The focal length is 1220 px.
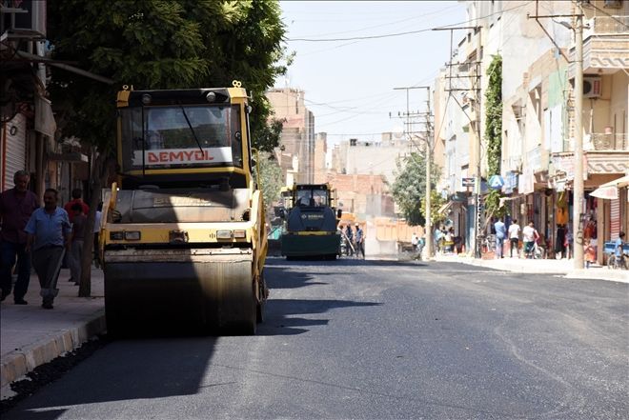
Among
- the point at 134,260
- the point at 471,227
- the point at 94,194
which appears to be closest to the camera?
the point at 134,260

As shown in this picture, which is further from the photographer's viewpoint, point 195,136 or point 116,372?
point 195,136

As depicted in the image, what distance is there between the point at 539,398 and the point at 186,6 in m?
14.8

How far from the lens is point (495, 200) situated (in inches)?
2542

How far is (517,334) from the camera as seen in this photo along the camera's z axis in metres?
14.1

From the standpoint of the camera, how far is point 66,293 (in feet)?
65.4

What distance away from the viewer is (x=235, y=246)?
13852 mm

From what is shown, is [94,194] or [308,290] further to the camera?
[308,290]

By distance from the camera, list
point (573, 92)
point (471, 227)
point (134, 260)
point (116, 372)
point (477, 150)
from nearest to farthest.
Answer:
point (116, 372), point (134, 260), point (573, 92), point (477, 150), point (471, 227)

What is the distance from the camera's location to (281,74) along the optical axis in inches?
1368

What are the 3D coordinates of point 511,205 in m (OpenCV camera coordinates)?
(10.46, -0.25, 64.62)

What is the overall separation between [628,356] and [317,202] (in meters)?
37.1

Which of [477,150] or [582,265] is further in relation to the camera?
[477,150]

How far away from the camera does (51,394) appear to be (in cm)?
970

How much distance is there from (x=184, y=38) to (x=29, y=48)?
6.33 metres

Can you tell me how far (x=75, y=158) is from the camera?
31.3 metres

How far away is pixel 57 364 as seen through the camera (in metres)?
11.9

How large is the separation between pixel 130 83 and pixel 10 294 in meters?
4.49

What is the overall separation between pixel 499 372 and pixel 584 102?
35.6m

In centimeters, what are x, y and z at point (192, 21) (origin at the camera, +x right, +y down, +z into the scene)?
(-224, -348, 2242)

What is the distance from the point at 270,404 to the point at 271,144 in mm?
34321

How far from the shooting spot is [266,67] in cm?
2559

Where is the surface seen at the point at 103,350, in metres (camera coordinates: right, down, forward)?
(-2.27, 1.50, 13.05)
